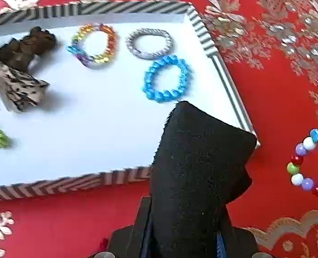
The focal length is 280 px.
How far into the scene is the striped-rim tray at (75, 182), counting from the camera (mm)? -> 216 millimeters
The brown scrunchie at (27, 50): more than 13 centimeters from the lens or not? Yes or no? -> Yes
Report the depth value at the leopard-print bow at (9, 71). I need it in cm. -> 25.6 centimeters
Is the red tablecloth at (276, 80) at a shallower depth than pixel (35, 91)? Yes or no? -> No
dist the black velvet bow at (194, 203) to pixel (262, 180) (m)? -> 0.203 meters
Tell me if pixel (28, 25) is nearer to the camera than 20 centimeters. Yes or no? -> No
